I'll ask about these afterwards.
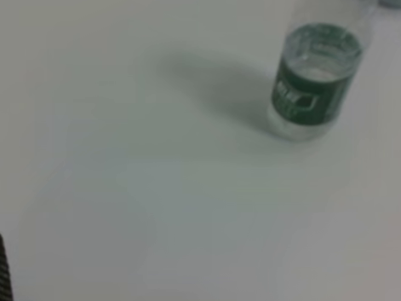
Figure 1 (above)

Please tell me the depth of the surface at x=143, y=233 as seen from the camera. 359 mm.
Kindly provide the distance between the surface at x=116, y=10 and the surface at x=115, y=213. 226 mm.
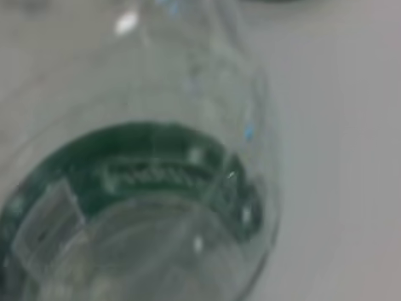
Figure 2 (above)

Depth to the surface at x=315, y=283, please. 151 mm.
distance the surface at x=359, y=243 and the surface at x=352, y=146 39 mm.
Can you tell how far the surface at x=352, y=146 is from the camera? 185 mm.
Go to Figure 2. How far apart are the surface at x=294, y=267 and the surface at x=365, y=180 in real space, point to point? 42 mm.
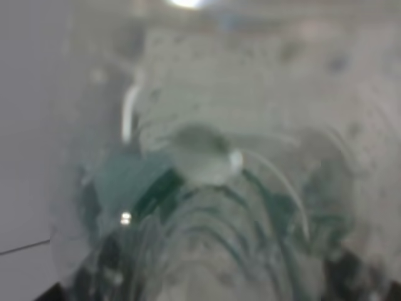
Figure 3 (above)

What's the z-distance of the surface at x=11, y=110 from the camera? 425 mm.
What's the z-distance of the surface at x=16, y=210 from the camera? 467 mm.
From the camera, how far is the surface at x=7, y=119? 429 mm.
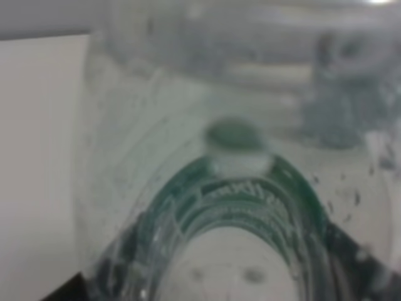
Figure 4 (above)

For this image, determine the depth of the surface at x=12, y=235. 184 mm.
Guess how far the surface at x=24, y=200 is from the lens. 201 mm.
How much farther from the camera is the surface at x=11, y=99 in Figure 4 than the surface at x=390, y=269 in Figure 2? 105 mm.
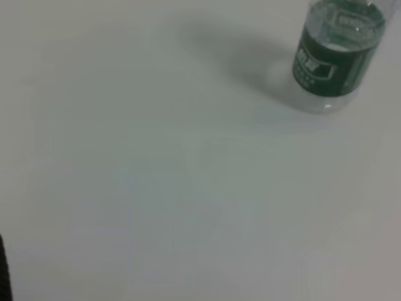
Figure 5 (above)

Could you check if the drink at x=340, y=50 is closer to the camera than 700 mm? Yes.
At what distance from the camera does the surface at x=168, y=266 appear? 338 mm.
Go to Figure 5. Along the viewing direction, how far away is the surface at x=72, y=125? 404 mm.
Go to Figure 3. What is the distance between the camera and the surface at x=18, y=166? 451 mm.
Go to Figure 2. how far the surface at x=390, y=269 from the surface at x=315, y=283 23 mm.
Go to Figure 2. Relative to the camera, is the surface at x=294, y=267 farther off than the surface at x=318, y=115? No.
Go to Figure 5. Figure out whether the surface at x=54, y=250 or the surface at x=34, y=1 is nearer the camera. The surface at x=54, y=250.
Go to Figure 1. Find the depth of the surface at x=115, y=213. 367 mm.
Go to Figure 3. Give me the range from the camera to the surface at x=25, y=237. 474 mm.
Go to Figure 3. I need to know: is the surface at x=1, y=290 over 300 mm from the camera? Yes.
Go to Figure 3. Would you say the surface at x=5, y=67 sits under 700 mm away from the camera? Yes.
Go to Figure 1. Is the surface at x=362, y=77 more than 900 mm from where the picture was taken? No.
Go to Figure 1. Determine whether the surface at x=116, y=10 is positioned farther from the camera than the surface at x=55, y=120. Yes.
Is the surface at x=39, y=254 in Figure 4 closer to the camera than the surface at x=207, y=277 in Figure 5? Yes.
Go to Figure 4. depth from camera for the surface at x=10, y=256 176 mm.
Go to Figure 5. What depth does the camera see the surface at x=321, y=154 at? 401 mm.
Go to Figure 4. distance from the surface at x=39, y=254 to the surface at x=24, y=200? 36 mm.
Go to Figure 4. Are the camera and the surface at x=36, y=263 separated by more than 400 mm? No.
